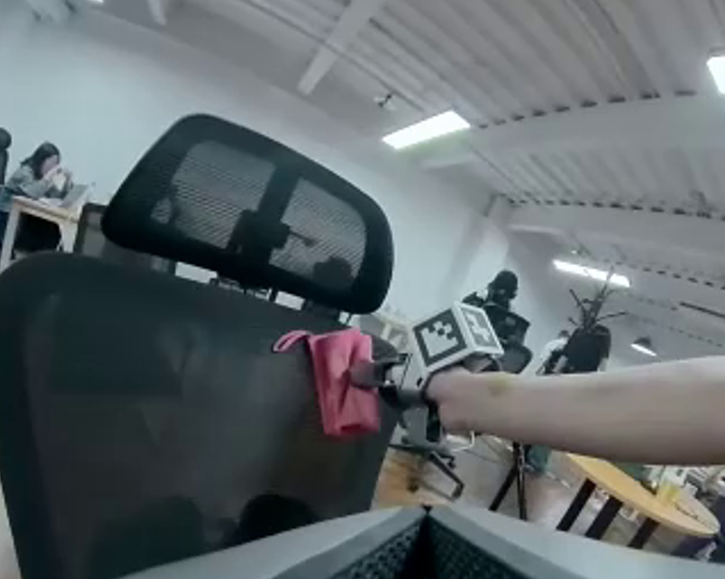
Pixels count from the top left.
1. What is the true 3D distance from the point at (108, 263) to the point at (530, 133)? (in meters) Roughly is fine.
3.2 m
2. the backrest at (144, 431) further than 0.51 m from cam
Reply YES or NO.
NO
3. Please report the distance between the lens and the point at (546, 64). (in meters) Roughly is fine.
2.0 m
4. Calculate the distance from the backrest at (144, 431) to the cloth at (345, 379). (in meters) Roughly is fine.
0.2 m
5. Does the camera see the point at (548, 315) from a shorter distance than the point at (340, 78)? Reply YES or NO.
NO
6. What's the 3D distance the point at (340, 78) to the point at (548, 315)? (in meters) Roughly is fine.
4.0 m
